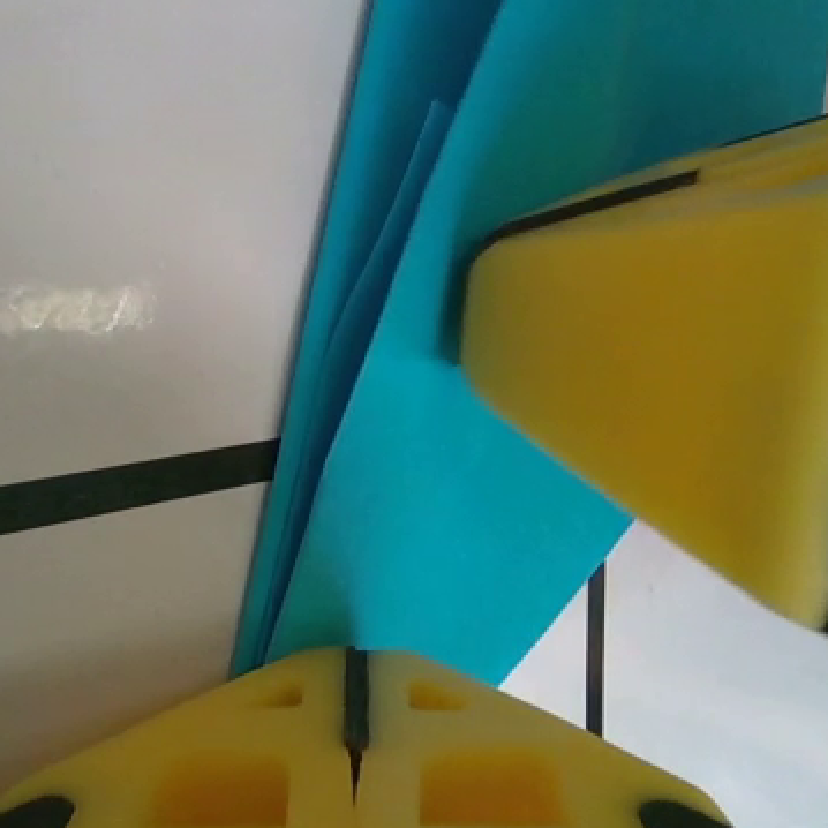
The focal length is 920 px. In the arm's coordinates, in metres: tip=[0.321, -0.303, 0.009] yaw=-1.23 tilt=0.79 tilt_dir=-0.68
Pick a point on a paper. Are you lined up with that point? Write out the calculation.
Paper: pixel (531, 153)
Spot straight below the gripper: (334, 686)
Gap right in the image ≈ 0.027 m
Gap up in the image ≈ 0.057 m
Image right, in the arm's axes = (cos(yaw), sin(yaw)) = (cos(-1.23), sin(-1.23)) = (0.334, -0.942)
Image up, in the arm's axes = (-sin(yaw), cos(yaw)) = (0.942, 0.334)
Move = gap right · image right + gap up · image up = 0.027 · (0.334, -0.942) + 0.057 · (0.942, 0.334) = (0.063, -0.006) m
New position = tip + move = (0.321, -0.303) + (0.063, -0.006) = (0.384, -0.309) m
Distance to move = √(0.063² + (-0.006)²) = 0.063 m
Lined up (within 0.02 m)? 0.063 ≥ 0.02, so no
